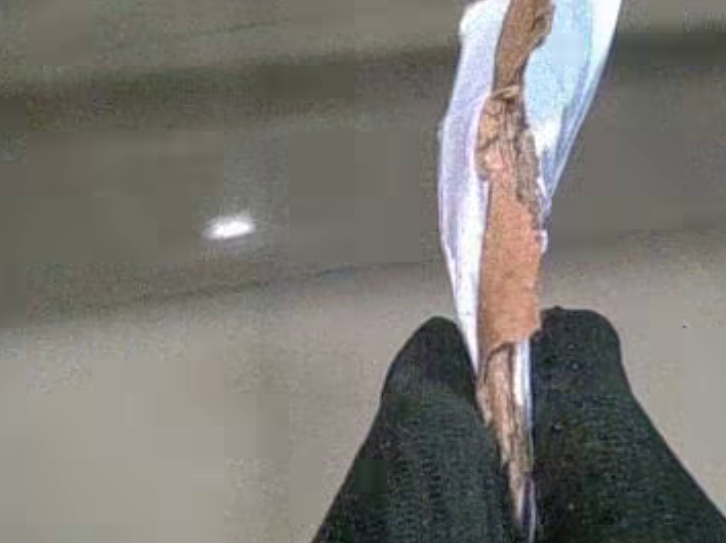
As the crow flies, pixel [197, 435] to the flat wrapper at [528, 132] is 81.5 centimetres.
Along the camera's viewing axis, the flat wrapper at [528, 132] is 9.9 centimetres out.
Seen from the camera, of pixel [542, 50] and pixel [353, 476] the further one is pixel [542, 50].
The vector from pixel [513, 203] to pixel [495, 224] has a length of 0.4 centimetres.
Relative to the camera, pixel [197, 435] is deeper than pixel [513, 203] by 77.8 centimetres.
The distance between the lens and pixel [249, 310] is 94.8 centimetres.
